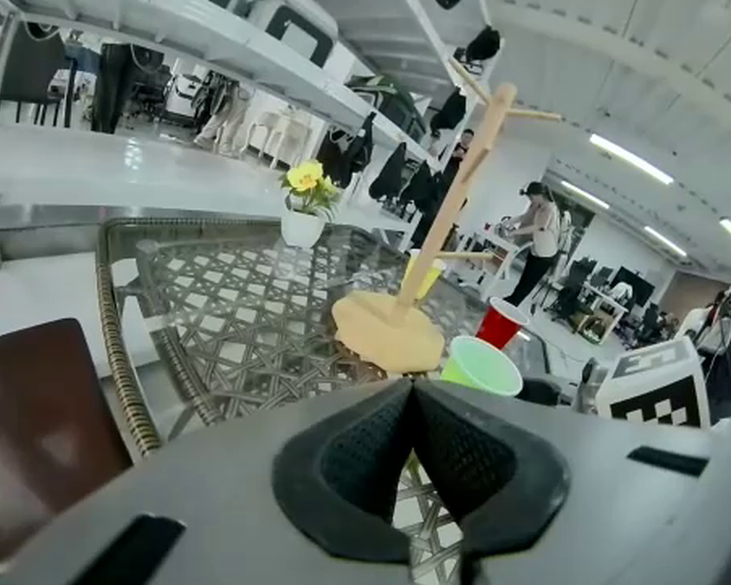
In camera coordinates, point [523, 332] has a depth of 50.4 centimeters.
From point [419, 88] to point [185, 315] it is 168.9 centimeters.
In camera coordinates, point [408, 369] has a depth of 27.2 centimeters.
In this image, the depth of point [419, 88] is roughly 118.7 centimeters.
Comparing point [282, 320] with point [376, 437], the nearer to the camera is point [376, 437].
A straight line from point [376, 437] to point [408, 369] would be 19.6 centimeters long.
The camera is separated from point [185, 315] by 23.3 centimeters.
